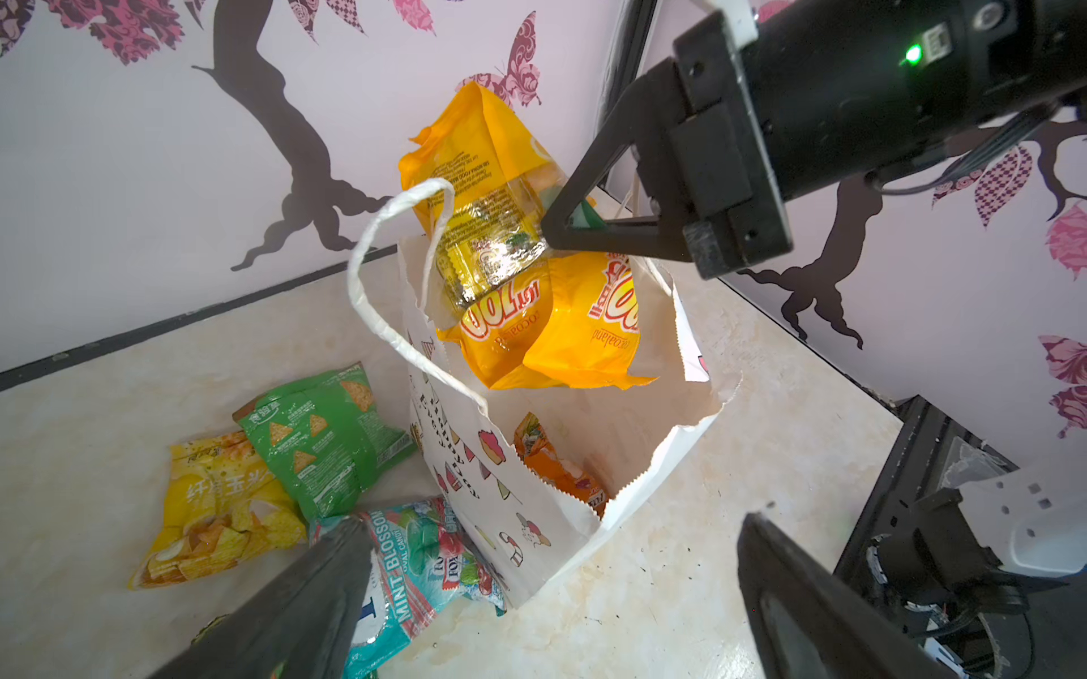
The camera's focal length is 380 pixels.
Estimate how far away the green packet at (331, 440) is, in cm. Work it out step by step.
True size ≈ 13.1 cm
Edges: (290, 382), (365, 489)
Apparent size = √((365 − 290)² + (489 − 382)²) = 131 px
Distance from the camera = focal length × true size / apparent size = 380 × 13.1 / 131 = 38.0 cm
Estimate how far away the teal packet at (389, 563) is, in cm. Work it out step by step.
True size ≈ 10.8 cm
Edges: (365, 512), (421, 631)
Apparent size = √((421 − 365)² + (631 − 512)²) = 132 px
Distance from the camera = focal length × true size / apparent size = 380 × 10.8 / 132 = 31.1 cm
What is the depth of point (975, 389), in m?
0.567
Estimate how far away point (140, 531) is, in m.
0.356
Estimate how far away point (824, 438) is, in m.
0.543
